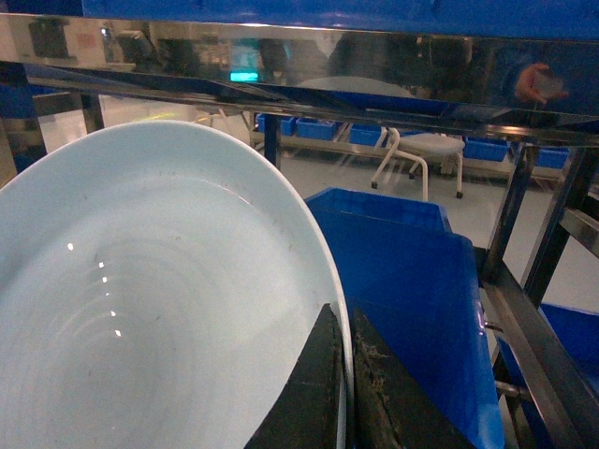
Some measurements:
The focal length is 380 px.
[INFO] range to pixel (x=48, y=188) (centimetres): 14.1
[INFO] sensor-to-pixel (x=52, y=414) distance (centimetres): 12.4
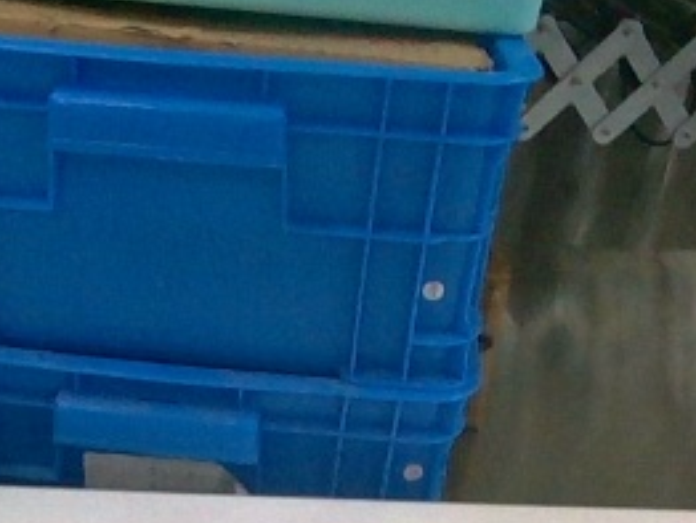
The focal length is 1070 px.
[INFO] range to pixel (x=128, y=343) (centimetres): 52.5
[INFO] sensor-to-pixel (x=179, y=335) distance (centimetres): 52.4
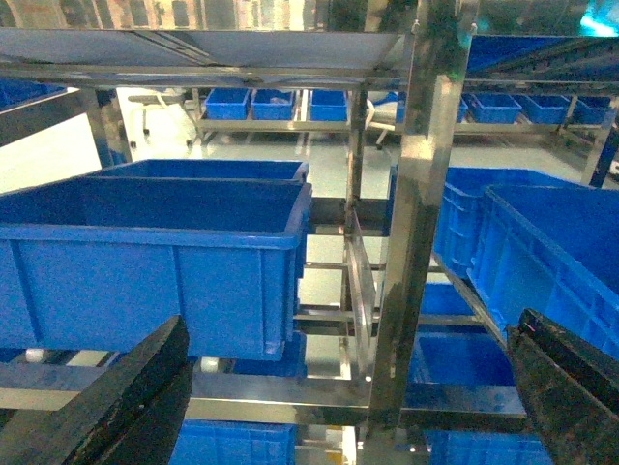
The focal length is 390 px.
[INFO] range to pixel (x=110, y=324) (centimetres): 48.4
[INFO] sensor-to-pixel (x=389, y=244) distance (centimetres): 34.0
